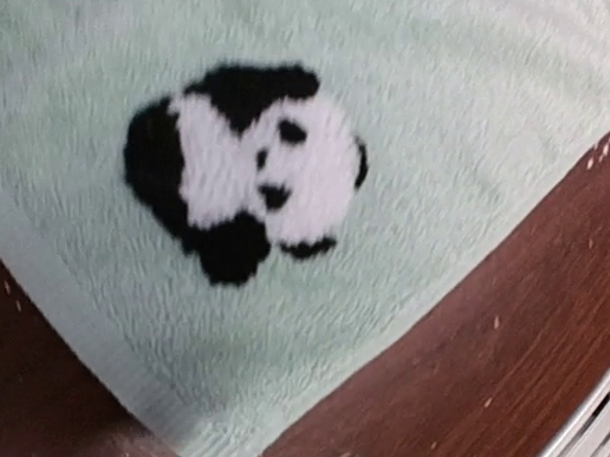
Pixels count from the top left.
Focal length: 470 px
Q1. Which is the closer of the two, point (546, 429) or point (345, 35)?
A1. point (345, 35)

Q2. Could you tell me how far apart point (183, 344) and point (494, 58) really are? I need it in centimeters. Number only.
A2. 13.9

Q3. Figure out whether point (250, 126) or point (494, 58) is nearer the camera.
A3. point (250, 126)

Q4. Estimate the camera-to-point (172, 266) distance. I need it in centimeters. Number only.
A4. 11.8

